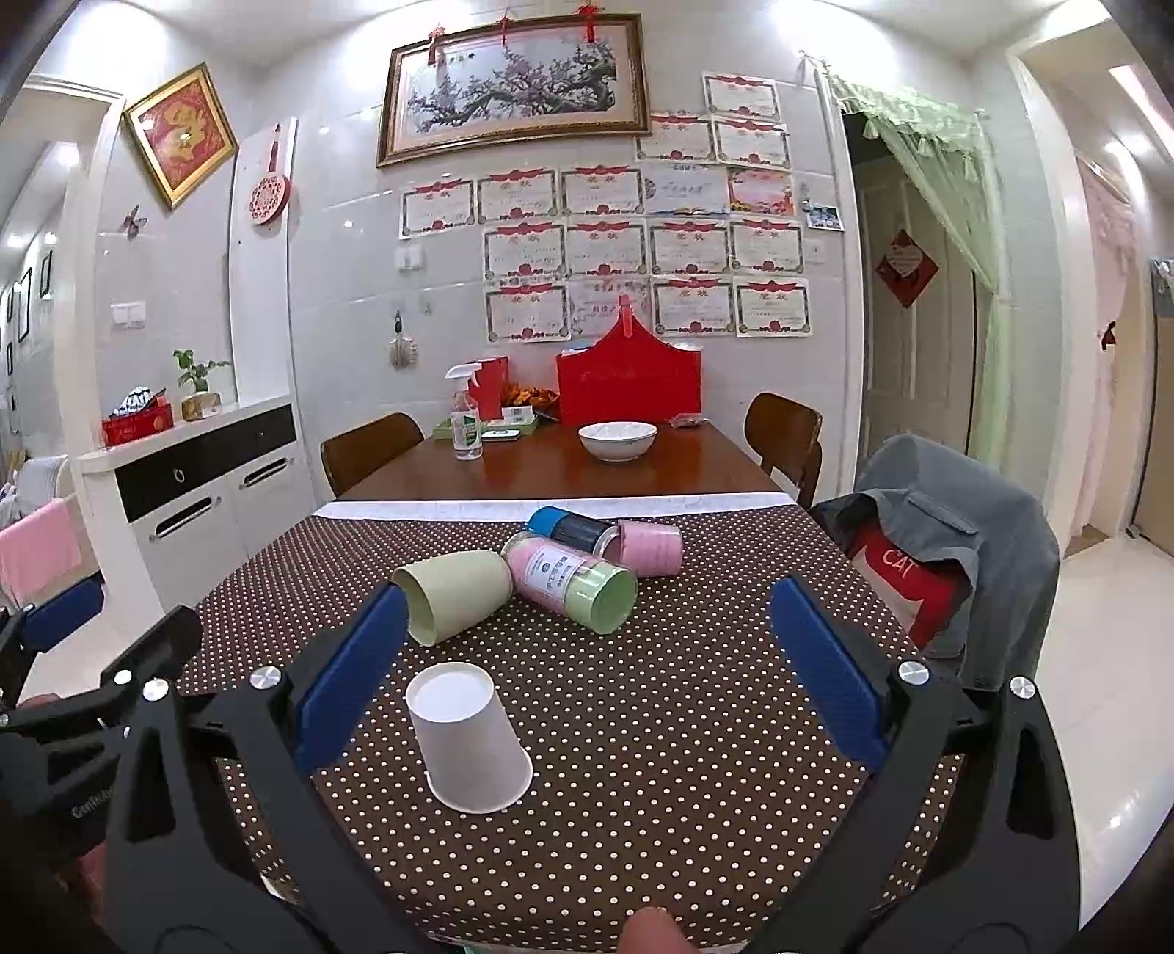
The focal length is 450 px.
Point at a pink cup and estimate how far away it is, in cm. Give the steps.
Position in the image: (650, 548)
Opposite edges: (618, 548), (682, 550)
Span in pixels = √((682 - 618)² + (550 - 548)²) = 64 px
Real span ≈ 6.8 cm
Depth = focal length × real span / span in pixels = 450 × 6.8 / 64 = 47.8 cm
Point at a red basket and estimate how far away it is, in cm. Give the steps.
Position in the image: (629, 376)
Opposite edges: (557, 368), (700, 362)
Span in pixels = √((700 - 557)² + (368 - 362)²) = 143 px
Real span ≈ 41.1 cm
Depth = focal length × real span / span in pixels = 450 × 41.1 / 143 = 129.3 cm
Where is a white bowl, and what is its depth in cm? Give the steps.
Position in the image: (605, 448)
Opposite edges: (581, 441), (653, 441)
Span in pixels = 653 - 581 = 72 px
Real span ≈ 14.8 cm
Depth = focal length × real span / span in pixels = 450 × 14.8 / 72 = 92.5 cm
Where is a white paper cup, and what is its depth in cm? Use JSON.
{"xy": [478, 766], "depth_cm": 20.9}
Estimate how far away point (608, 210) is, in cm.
132.0
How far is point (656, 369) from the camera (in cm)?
125.2
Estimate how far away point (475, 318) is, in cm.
142.7
